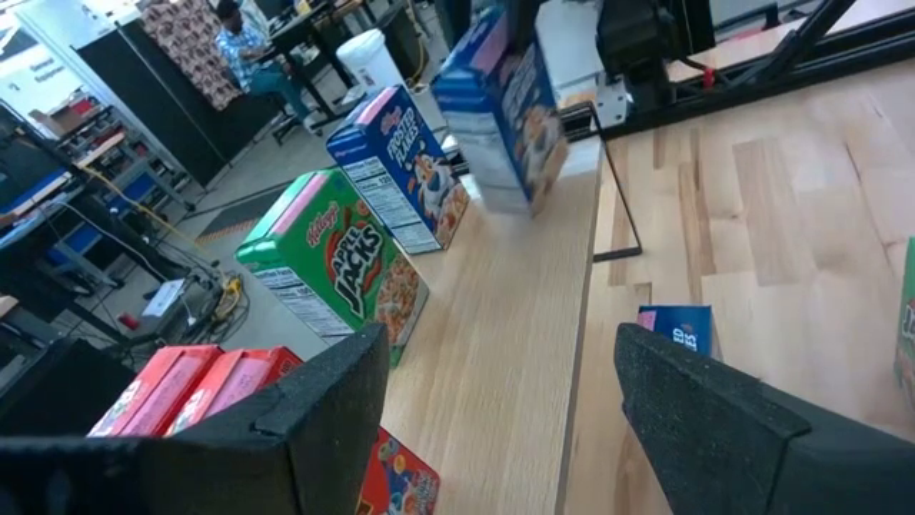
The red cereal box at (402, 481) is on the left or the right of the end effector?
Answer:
Left
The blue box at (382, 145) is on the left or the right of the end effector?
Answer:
Left
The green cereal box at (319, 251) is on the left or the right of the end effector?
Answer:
Left
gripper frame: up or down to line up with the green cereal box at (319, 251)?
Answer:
Down
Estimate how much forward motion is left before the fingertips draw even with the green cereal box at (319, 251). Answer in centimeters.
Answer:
~16.4 cm
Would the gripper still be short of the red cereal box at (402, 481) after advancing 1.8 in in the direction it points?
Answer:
Yep
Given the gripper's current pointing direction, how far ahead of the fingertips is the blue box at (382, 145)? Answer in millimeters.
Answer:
~251 mm
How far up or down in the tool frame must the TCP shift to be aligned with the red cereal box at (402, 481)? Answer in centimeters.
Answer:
Down by 11.5 cm
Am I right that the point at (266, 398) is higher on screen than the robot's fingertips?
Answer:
Nope
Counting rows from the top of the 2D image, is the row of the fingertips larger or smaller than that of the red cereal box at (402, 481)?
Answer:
Smaller
